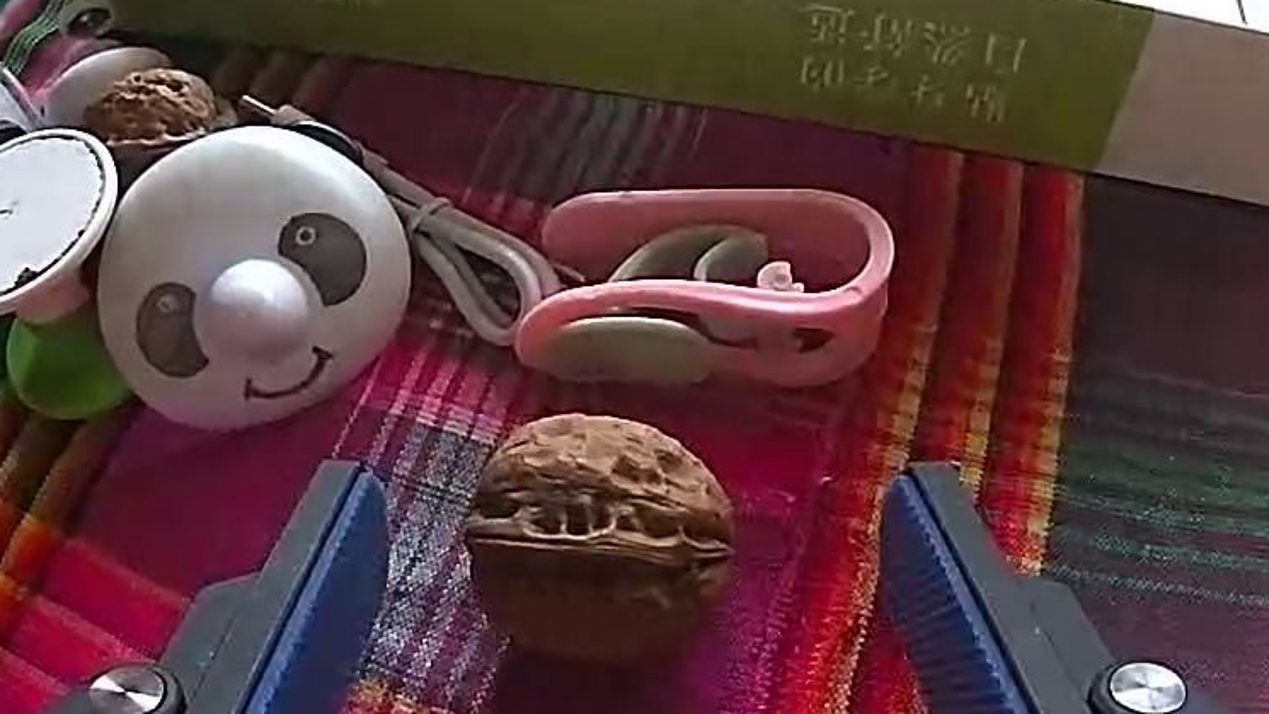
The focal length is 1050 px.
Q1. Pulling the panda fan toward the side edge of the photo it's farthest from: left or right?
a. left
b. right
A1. b

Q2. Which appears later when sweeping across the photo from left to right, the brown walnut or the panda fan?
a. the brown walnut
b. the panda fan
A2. a

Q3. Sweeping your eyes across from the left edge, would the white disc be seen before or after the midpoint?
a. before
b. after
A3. a

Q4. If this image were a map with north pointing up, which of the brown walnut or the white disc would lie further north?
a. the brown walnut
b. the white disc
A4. b

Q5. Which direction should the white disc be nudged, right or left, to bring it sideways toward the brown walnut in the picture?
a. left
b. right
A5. b

